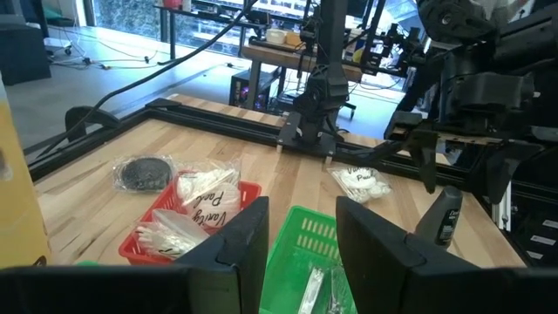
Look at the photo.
[INFO] end effector lateral offset to the black round disc: 22.3 cm left.
[INFO] the red basket at (131, 251) side relative to gripper (left/right): Left.
[INFO] the green basket at (305, 249) distance from fingertips: 27.3 cm.
[INFO] forward reach from fingertips to the red basket at (131, 251): 12.0 cm.
[INFO] in-hand camera vertical offset from the gripper's centerline to the red basket at (131, 251): 11.5 cm down.
[INFO] the black round disc camera distance: 44.1 cm.
